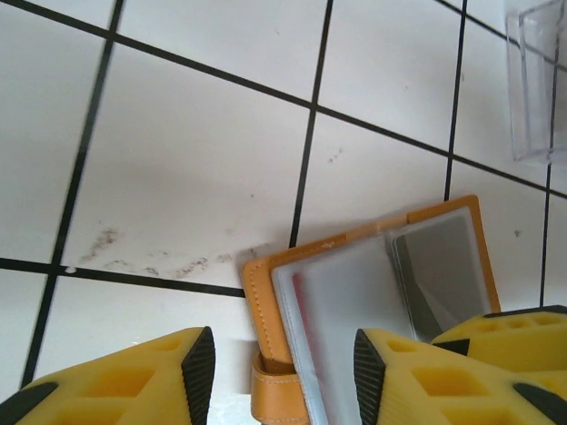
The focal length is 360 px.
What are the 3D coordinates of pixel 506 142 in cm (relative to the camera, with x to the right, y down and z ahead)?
(15.6, -4.9, 25.1)

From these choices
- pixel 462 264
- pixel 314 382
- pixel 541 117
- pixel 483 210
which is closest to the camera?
pixel 314 382

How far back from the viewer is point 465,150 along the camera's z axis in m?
0.235

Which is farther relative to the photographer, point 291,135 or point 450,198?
point 450,198

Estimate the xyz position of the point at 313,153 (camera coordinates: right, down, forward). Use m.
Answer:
(0.016, -0.031, 0.189)

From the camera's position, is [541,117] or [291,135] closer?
[291,135]

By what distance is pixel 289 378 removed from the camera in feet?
0.531

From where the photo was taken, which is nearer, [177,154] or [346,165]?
[177,154]

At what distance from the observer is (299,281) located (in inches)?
6.94

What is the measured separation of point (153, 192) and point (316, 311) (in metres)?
0.097

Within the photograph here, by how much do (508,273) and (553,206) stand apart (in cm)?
7.2

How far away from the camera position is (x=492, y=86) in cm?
24.9

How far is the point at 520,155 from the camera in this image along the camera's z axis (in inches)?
10.08

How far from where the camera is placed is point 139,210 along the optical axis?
0.500 feet

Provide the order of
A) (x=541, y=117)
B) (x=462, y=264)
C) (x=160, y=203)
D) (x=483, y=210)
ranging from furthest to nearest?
(x=541, y=117) → (x=483, y=210) → (x=462, y=264) → (x=160, y=203)

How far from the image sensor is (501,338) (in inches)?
5.84

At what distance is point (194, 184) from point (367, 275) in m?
0.101

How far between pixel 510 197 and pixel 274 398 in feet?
0.679

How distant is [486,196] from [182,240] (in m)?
0.199

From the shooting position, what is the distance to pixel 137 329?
0.149 metres

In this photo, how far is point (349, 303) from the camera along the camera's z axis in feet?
0.617

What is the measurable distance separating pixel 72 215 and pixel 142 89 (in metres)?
0.061

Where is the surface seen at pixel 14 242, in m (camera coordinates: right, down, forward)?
(-0.102, 0.012, 0.134)
